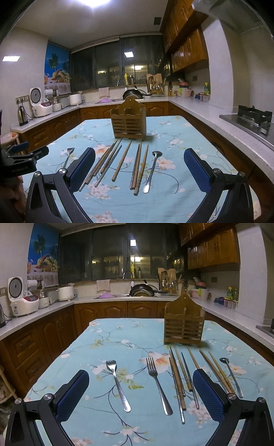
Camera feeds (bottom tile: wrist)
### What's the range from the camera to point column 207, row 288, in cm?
171.6 cm

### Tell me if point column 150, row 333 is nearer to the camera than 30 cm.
Nope

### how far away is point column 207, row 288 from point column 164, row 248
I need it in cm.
101.3 cm

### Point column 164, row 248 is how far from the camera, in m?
1.765 m

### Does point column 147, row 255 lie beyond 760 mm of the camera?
Yep

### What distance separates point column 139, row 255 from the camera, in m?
1.831 m

